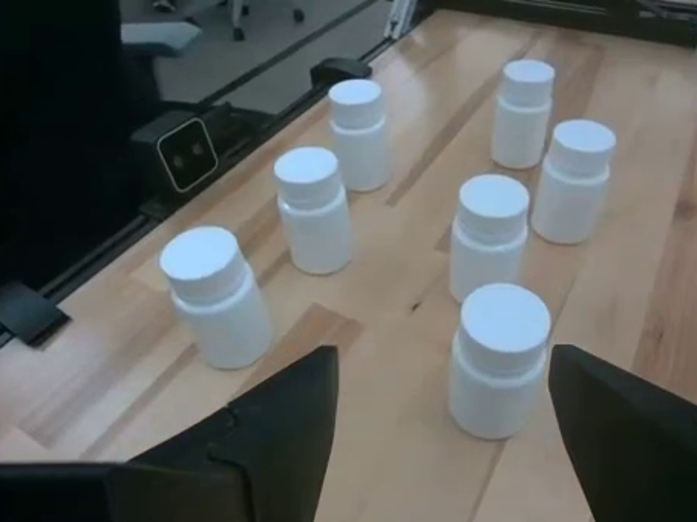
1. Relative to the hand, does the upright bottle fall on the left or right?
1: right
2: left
1
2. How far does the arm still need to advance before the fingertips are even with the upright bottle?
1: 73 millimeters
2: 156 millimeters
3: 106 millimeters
1
